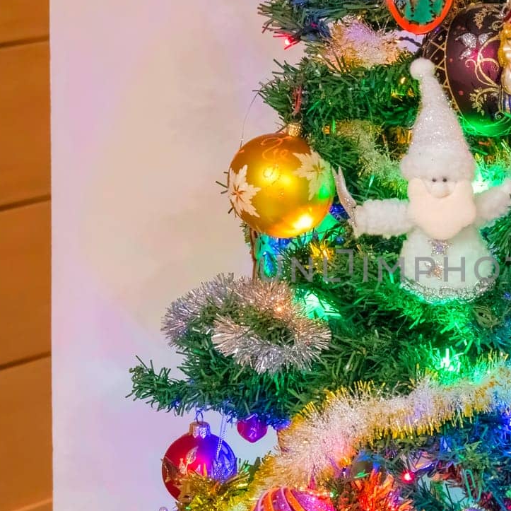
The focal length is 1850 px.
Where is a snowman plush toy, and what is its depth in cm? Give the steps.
Position in the image: (437, 203)
Endpoints: (423, 58), (446, 297)
Apparent span = √((446 − 423)² + (297 − 58)²) = 240 px
Physical span ≈ 15.9 cm
Distance from the camera = focal length × physical span / apparent span = 1850 × 15.9 / 240 = 122.6 cm
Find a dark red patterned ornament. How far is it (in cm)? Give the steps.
Position in the image: (478, 62)
Endpoints: (466, 6), (492, 135)
Apparent span = √((492 − 466)² + (135 − 6)²) = 132 px
Physical span ≈ 8.6 cm
Distance from the camera = focal length × physical span / apparent span = 1850 × 8.6 / 132 = 120.5 cm
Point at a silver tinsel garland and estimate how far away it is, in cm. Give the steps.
Position in the image: (240, 331)
Endpoints: (174, 302), (329, 343)
Apparent span = √((329 − 174)² + (343 − 302)²) = 160 px
Physical span ≈ 10.8 cm
Distance from the camera = focal length × physical span / apparent span = 1850 × 10.8 / 160 = 124.9 cm
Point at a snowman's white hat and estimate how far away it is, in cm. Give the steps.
Position in the image: (436, 133)
Endpoints: (423, 58), (444, 177)
Apparent span = √((444 − 423)² + (177 − 58)²) = 121 px
Physical span ≈ 7.9 cm
Distance from the camera = focal length × physical span / apparent span = 1850 × 7.9 / 121 = 120.8 cm
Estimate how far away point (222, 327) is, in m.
1.25
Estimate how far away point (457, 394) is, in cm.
120.7
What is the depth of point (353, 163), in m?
1.28
